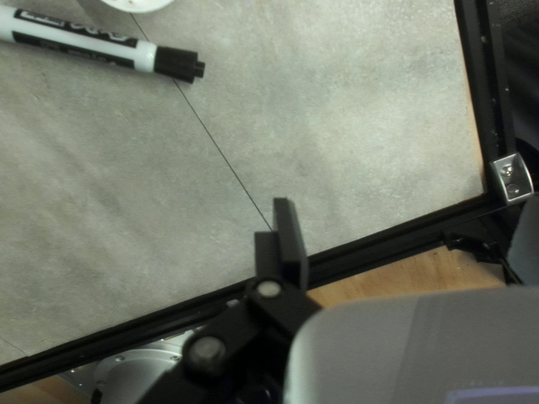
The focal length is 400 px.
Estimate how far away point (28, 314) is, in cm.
35.4
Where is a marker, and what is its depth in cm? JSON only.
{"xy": [80, 41], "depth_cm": 20.7}
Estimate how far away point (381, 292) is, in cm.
36.4
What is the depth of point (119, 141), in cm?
25.8
